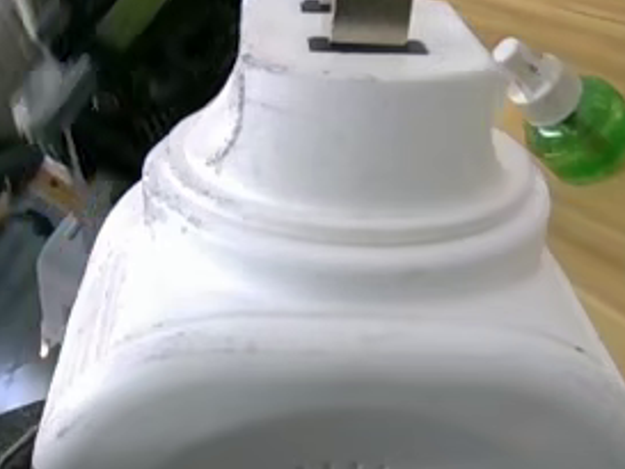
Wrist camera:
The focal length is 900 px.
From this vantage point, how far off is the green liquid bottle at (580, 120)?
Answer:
It's roughly 40 centimetres from the lens.
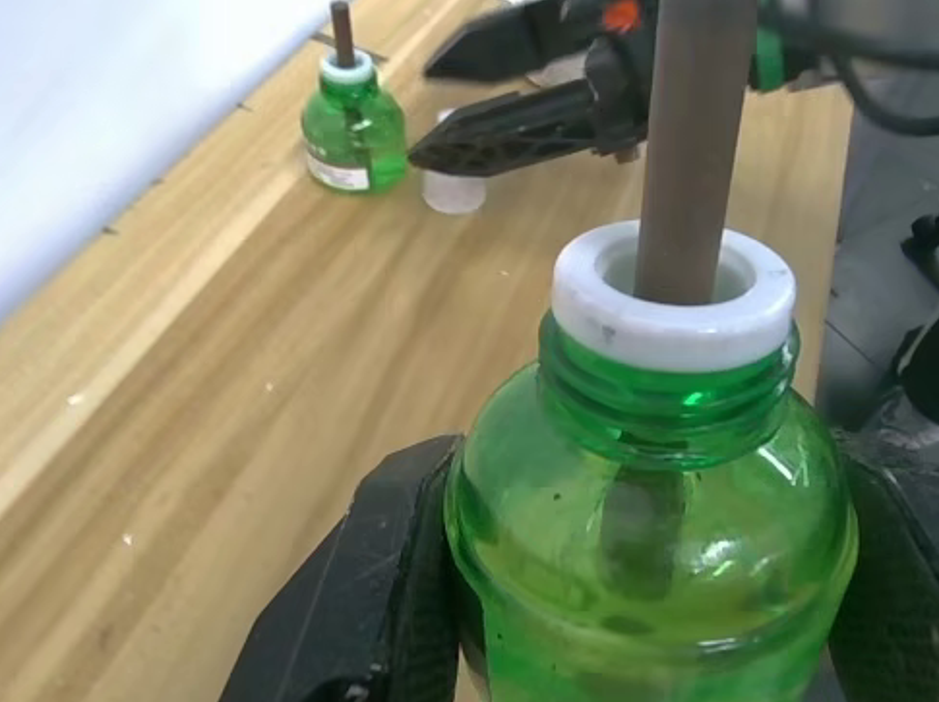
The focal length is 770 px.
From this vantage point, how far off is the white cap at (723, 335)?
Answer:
It's roughly 6 centimetres from the lens.
